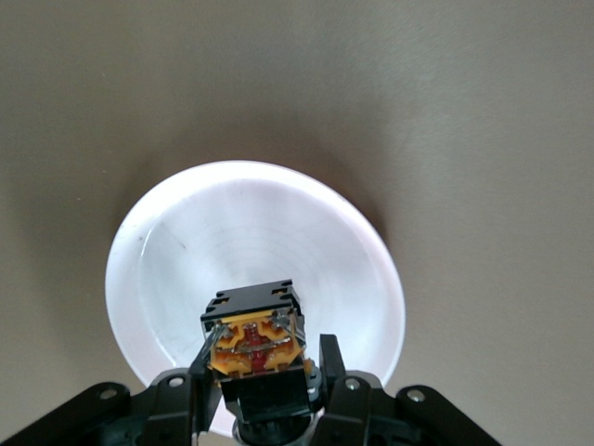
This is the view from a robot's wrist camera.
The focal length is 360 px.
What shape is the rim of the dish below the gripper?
Round, like a circle
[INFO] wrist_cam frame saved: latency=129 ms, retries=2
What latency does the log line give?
129 ms
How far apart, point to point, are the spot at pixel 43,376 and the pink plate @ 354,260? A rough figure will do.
approx. 26 cm
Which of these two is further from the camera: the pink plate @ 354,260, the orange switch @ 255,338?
the pink plate
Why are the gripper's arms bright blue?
They aren't blue; they are black.
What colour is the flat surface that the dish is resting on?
The surface is a greyish beige.
